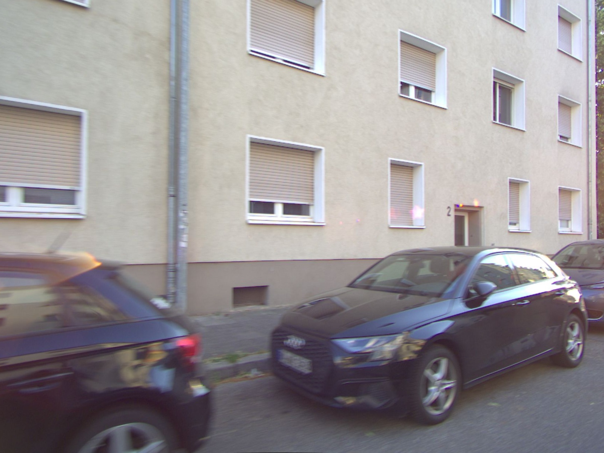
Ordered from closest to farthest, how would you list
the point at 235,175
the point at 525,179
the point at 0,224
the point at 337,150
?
the point at 0,224 → the point at 235,175 → the point at 337,150 → the point at 525,179

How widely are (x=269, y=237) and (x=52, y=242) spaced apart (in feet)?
11.8

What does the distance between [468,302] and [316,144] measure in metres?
4.99

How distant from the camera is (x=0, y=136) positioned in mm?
5117

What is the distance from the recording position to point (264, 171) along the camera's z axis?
7486 mm

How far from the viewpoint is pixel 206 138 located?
652 cm

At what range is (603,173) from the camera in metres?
19.4

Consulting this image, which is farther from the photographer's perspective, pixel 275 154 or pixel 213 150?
pixel 275 154

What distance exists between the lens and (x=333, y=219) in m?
8.04

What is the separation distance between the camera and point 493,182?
11448 millimetres

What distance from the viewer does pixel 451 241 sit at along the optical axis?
33.7ft

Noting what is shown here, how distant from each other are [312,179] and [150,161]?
3.51 metres

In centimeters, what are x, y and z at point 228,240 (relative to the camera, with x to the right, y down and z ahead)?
(-134, 24, 670)

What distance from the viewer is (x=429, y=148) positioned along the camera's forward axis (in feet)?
32.3

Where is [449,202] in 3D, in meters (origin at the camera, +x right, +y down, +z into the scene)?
(3.98, -0.63, 10.30)

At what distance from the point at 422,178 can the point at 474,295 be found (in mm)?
6573

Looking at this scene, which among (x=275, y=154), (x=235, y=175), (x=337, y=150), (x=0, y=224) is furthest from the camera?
(x=337, y=150)

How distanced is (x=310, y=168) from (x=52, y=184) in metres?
4.84

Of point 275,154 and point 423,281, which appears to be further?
point 275,154

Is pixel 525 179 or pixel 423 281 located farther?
pixel 525 179

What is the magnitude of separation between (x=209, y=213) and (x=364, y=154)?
392cm

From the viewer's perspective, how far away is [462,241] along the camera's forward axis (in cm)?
1128

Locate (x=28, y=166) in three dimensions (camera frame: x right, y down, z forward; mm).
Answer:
(-4035, -848, 5282)
